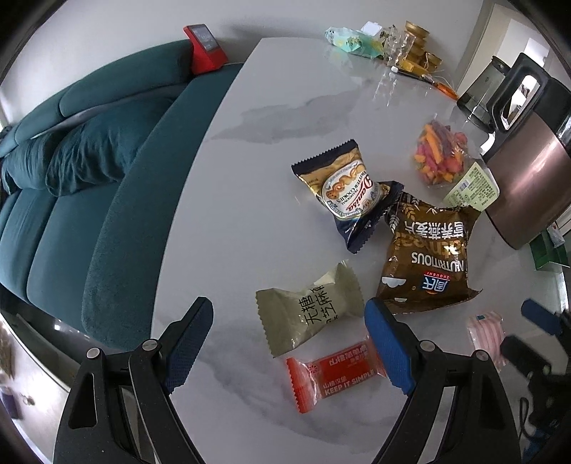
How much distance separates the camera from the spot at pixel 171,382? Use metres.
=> It's roughly 0.058 m from the lens.
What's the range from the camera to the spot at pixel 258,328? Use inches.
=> The spot at pixel 258,328 sits about 5.0 in away.
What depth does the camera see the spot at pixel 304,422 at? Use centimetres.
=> The camera is 10.0 cm from the spot at pixel 304,422.
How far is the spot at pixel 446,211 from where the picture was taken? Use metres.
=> Around 0.133 m.
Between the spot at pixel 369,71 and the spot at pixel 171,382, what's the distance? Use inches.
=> approx 23.3 in
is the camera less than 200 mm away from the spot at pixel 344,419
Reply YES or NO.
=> YES
